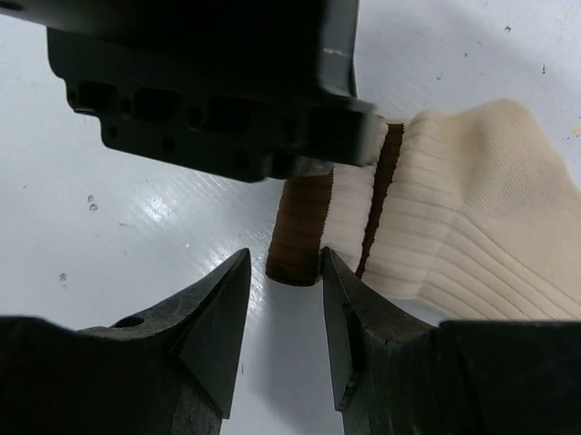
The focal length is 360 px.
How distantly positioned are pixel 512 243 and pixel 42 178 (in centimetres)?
23.6

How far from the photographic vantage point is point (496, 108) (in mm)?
154

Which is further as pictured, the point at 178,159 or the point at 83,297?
the point at 83,297

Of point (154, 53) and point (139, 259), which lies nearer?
point (154, 53)

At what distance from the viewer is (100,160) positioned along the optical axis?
0.188 metres

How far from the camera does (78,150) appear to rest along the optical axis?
0.625 ft

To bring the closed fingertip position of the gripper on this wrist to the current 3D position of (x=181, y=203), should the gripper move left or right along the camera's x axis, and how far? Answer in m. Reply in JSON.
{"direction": "left", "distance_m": 0.053}

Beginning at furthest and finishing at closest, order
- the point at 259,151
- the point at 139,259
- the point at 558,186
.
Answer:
the point at 139,259 > the point at 558,186 > the point at 259,151

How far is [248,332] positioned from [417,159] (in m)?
0.109

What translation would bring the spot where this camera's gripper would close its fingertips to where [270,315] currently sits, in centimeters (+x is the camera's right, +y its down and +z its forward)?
(-0.7, 2.8, 1.7)

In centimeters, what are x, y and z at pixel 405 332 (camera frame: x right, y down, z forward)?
(2.1, 2.3, 6.9)

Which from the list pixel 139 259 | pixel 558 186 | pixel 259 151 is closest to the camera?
pixel 259 151

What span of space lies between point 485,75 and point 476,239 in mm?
80

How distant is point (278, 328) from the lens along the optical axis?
0.165 m

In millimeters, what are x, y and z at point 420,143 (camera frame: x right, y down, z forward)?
(53, -31, 153)

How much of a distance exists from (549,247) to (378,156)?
8.2 cm

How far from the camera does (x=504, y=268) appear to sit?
14.9 centimetres

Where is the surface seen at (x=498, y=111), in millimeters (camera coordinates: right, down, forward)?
(86, -45, 152)

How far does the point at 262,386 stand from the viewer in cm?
16.3

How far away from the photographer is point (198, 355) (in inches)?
3.02

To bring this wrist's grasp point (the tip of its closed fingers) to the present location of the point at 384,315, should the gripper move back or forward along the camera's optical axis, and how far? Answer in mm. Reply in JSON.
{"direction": "back", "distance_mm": 68}

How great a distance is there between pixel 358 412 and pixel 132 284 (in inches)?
5.58

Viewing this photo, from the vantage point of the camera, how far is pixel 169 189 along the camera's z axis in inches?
7.13

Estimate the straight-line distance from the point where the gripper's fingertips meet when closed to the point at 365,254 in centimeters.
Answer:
3.5

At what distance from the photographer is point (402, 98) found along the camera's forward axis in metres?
0.171

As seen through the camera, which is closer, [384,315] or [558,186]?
[384,315]

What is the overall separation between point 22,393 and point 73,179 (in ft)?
0.606
